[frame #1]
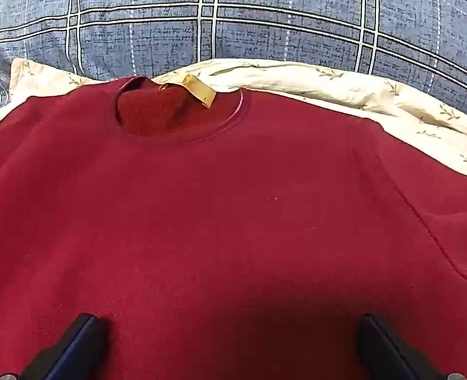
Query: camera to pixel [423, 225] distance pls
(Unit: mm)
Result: about 135 mm
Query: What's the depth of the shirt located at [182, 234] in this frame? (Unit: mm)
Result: about 130 mm
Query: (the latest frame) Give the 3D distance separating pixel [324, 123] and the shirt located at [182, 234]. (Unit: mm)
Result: about 139 mm
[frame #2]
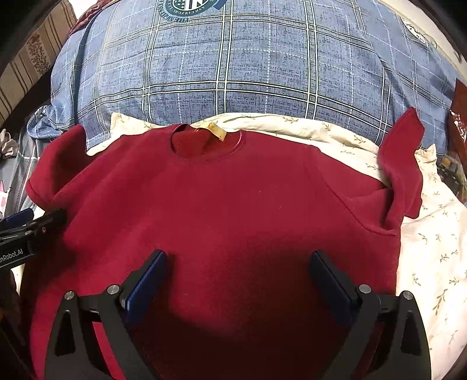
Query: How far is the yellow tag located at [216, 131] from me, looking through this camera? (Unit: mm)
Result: about 243 mm
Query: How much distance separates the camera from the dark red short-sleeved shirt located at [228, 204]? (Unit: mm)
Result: about 150 mm
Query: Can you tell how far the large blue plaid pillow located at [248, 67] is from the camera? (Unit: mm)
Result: about 243 mm
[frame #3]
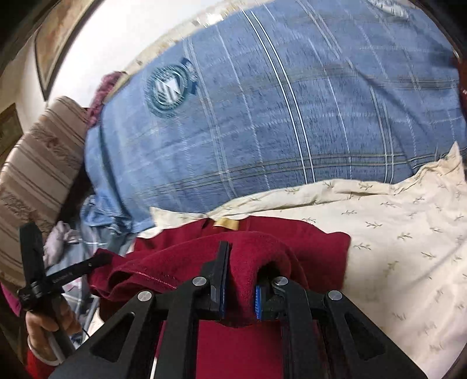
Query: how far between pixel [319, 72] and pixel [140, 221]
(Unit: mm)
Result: about 606 mm
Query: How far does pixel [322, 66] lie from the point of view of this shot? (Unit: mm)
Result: about 212 mm
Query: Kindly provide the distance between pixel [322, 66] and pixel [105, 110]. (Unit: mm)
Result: about 618 mm
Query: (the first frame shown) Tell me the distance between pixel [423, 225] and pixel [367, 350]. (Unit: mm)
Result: about 79 mm
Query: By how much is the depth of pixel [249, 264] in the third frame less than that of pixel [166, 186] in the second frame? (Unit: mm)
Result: 82 mm
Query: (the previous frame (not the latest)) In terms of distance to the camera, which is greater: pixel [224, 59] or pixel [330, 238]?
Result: pixel [224, 59]
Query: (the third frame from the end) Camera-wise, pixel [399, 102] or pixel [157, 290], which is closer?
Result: pixel [157, 290]
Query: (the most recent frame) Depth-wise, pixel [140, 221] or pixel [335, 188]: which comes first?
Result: pixel [335, 188]
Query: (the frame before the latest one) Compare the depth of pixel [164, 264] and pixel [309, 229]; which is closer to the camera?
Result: pixel [164, 264]
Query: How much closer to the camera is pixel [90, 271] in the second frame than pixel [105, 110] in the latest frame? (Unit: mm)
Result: 329 mm
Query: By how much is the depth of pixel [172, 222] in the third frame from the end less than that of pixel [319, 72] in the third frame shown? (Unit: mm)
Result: 83 mm
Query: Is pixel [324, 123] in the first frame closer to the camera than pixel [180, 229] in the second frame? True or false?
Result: false
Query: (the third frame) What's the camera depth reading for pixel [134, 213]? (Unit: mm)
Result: about 504 mm
